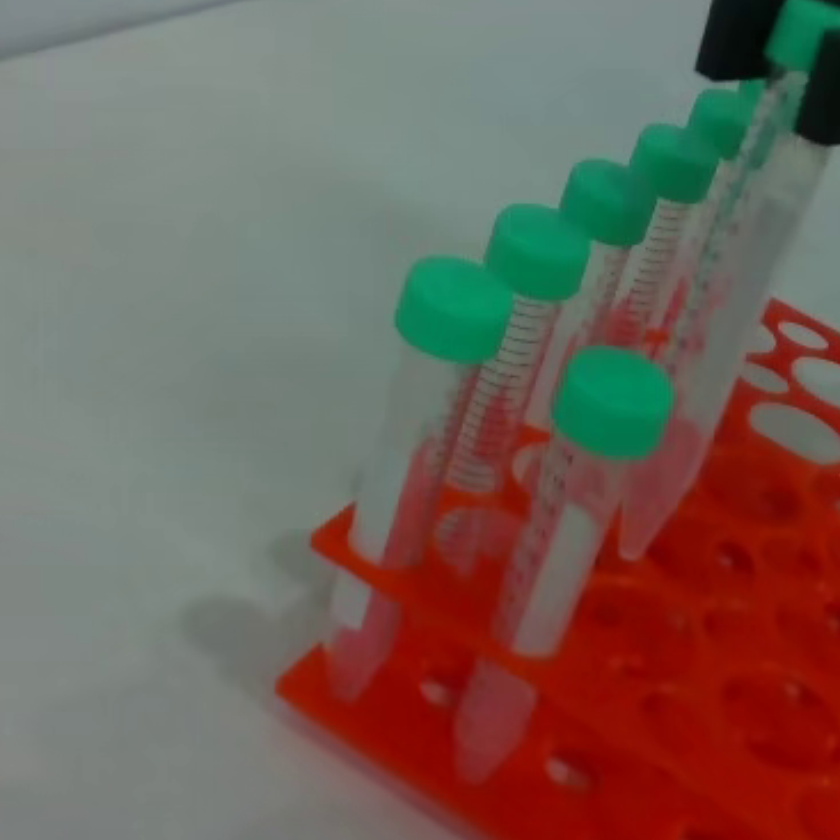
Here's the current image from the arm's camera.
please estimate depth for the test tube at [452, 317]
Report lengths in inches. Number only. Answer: 10.0
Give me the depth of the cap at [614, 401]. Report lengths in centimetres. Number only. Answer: 24.6
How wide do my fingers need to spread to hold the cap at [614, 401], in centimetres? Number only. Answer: 2.0
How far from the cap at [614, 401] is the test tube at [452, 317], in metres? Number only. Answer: 0.034
